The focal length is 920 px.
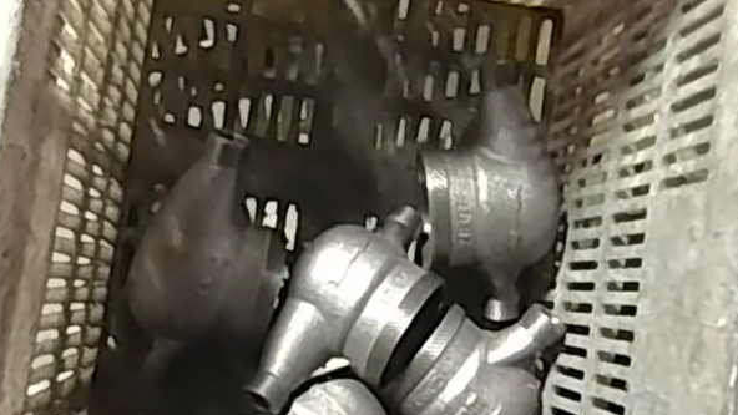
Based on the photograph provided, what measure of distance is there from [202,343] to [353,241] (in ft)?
0.364

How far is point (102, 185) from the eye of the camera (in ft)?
1.759

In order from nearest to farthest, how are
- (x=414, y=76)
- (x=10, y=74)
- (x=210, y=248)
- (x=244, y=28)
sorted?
1. (x=10, y=74)
2. (x=210, y=248)
3. (x=414, y=76)
4. (x=244, y=28)

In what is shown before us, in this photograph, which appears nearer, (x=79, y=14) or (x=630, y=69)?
(x=79, y=14)

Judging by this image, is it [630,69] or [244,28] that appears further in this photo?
[244,28]

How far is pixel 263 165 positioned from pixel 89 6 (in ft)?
0.640

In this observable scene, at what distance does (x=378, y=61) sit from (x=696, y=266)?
289mm

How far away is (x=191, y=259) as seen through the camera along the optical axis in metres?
0.519

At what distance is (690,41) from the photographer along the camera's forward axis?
0.454m

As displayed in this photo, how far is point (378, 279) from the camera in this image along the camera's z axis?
0.534m

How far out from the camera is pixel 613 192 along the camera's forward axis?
0.519 metres

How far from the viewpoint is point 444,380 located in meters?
0.537

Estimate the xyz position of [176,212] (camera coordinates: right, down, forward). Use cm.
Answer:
(-11.1, 0.3, 52.9)

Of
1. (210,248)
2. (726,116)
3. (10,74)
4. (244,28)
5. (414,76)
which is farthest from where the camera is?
(244,28)

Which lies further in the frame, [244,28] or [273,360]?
[244,28]

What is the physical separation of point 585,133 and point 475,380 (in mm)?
172

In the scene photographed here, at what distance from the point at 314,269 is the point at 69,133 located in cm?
16.8

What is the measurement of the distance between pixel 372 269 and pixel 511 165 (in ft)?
0.350

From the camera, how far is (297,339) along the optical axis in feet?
1.740

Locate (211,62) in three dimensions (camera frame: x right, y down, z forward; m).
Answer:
(-0.148, -0.135, 0.864)

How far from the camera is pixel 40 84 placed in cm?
37.7

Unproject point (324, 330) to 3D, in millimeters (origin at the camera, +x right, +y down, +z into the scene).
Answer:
(-26, 72, 532)

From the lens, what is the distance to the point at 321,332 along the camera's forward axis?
53.2 centimetres
